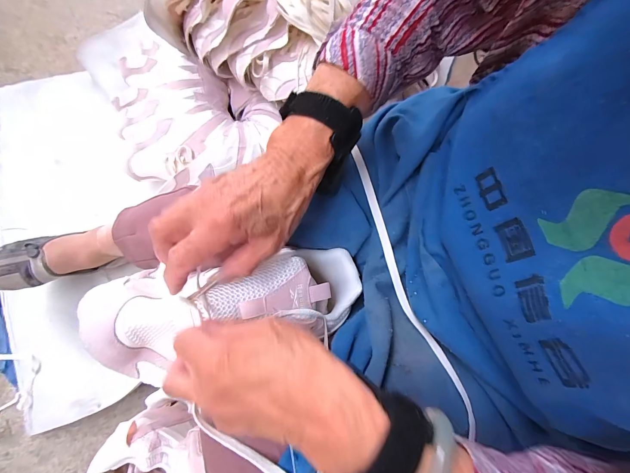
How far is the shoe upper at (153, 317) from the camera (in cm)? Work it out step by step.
Edges: (85, 346), (357, 270)
Actual size ≈ 26.5 cm
Apparent size = sqrt((357 - 85)^2 + (346 - 270)^2) = 282 px
Focal length ≈ 310 px
Depth = focal length * actual size / apparent size = 310 * 26.5 / 282 = 29.1 cm
